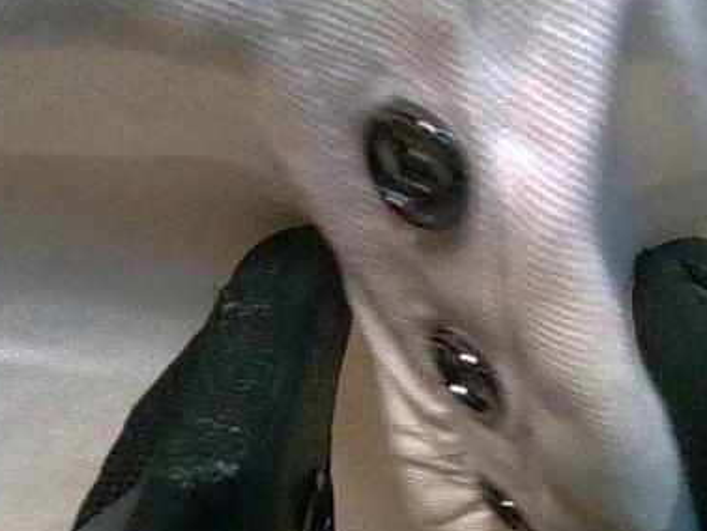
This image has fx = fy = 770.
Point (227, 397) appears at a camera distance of 0.066 m.
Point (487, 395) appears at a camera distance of 0.081 m.
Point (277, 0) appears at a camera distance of 0.062 m.
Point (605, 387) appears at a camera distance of 0.068 m.
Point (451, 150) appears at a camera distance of 0.065 m.
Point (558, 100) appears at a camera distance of 0.063 m.
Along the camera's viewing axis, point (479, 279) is 0.072 m out.
